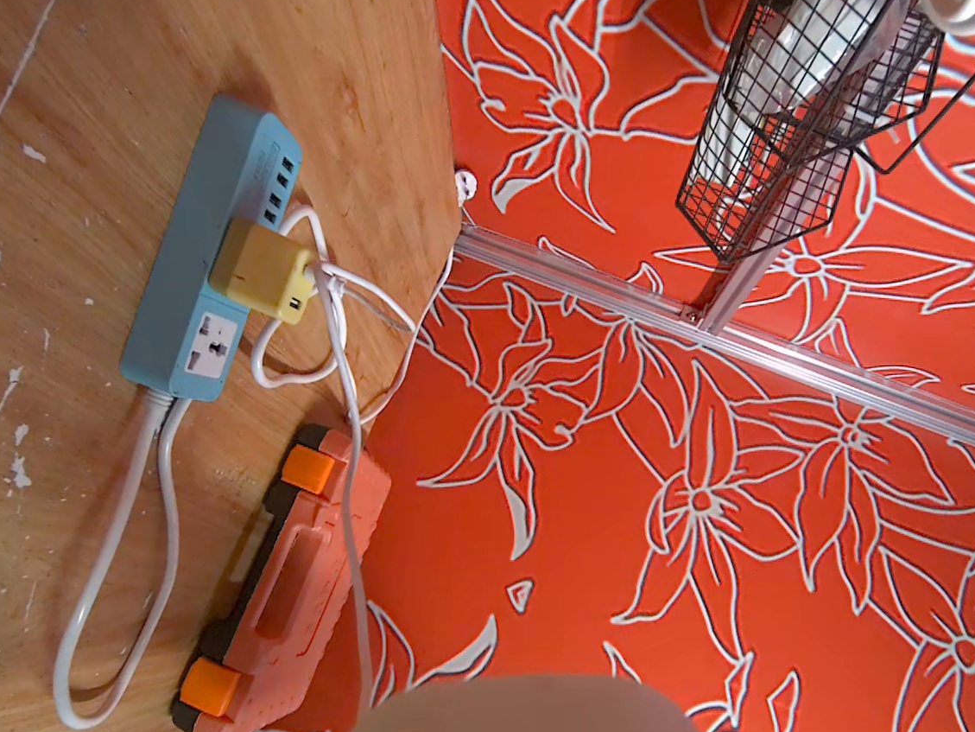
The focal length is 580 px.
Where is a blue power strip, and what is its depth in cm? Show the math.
Pixel: (246, 154)
Edges: (165, 392), (263, 112)
Size in pixels = √((263 − 165)² + (392 − 112)²) = 297 px
Actual size ≈ 15.4 cm
Depth = focal length × actual size / size in pixels = 580 × 15.4 / 297 = 30.1 cm
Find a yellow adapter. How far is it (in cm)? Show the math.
Pixel: (258, 276)
Edges: (252, 308), (282, 236)
Size in pixels = √((282 − 252)² + (308 − 236)²) = 78 px
Actual size ≈ 4.1 cm
Depth = focal length × actual size / size in pixels = 580 × 4.1 / 78 = 30.5 cm
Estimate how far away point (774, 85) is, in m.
0.353
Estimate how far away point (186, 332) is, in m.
0.318
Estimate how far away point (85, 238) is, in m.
0.274
